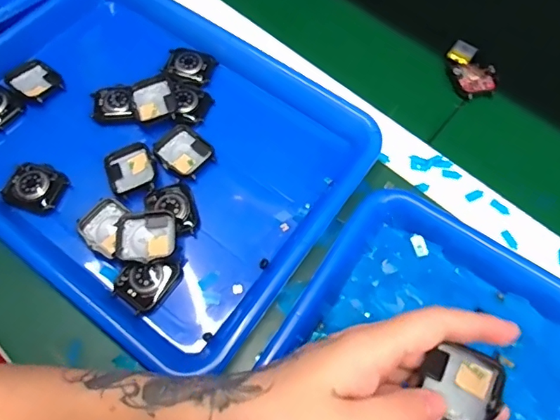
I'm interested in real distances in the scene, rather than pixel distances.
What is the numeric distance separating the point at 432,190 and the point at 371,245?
0.250 feet

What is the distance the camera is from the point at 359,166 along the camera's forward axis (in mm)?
368

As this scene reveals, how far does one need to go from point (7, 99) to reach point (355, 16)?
77.9 cm

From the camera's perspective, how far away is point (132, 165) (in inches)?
14.96

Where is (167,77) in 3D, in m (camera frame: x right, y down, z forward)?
(-0.099, -0.116, 0.402)

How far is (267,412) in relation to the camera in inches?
8.91

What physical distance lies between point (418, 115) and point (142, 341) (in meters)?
0.90

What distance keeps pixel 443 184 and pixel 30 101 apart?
362mm

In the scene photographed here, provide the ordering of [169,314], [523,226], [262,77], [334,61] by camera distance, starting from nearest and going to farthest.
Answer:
[169,314] → [523,226] → [262,77] → [334,61]

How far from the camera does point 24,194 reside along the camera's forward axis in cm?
35.6

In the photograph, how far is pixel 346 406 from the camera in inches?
8.80

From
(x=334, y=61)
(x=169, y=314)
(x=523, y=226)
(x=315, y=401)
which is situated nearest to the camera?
(x=315, y=401)

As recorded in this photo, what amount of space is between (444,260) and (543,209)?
2.384 feet

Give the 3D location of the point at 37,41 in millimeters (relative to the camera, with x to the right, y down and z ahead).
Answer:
(-225, -156, 418)

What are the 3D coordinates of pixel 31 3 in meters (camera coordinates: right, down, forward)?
(-0.230, -0.191, 0.413)

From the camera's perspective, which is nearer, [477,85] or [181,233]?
[181,233]

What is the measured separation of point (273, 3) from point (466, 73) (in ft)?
2.20

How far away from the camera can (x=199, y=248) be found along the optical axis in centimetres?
36.6

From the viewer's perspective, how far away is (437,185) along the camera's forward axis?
0.39 m

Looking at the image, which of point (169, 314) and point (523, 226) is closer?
point (169, 314)

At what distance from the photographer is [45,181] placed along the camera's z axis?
1.191 ft

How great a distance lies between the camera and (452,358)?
260 millimetres

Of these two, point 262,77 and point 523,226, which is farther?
point 262,77
